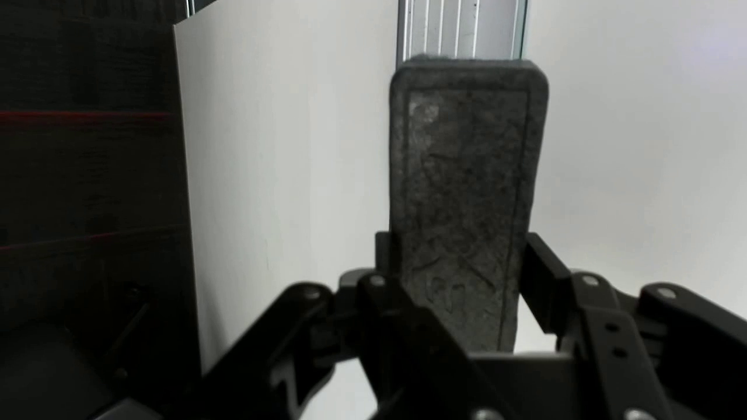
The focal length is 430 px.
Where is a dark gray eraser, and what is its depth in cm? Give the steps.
Position in the image: (467, 170)
Opposite edges: (390, 201), (531, 207)
Apparent size = √((531 − 390)² + (207 − 201)²) = 141 px
Actual size ≈ 4.7 cm
Depth = focal length × actual size / apparent size = 430 × 4.7 / 141 = 14.3 cm
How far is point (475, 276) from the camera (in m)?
0.153
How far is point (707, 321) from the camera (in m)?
0.104
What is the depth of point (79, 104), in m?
0.983
